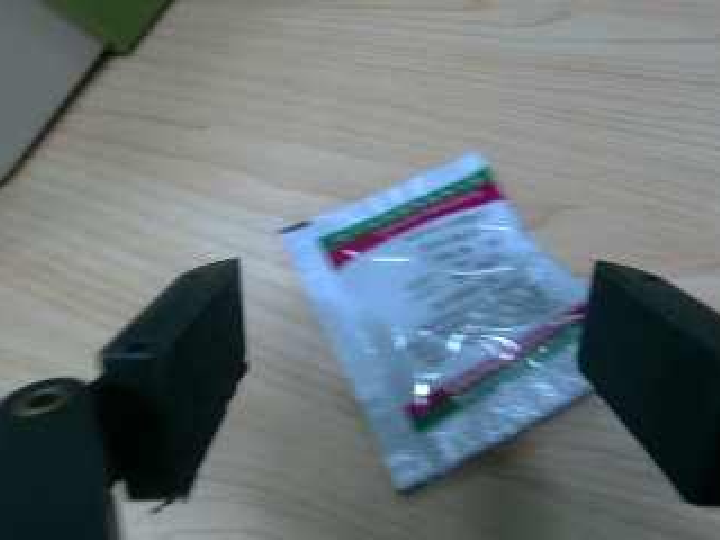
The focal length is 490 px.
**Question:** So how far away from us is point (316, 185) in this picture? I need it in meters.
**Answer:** Roughly 0.170 meters

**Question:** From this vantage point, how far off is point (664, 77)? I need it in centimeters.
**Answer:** Roughly 17.6 centimeters

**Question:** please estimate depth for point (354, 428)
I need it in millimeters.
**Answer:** Roughly 129 millimeters

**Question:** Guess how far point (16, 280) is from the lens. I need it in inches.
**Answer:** Roughly 6.5 inches

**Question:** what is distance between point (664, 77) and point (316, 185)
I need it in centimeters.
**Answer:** Roughly 13.3 centimeters

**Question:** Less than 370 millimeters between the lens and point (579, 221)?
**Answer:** Yes

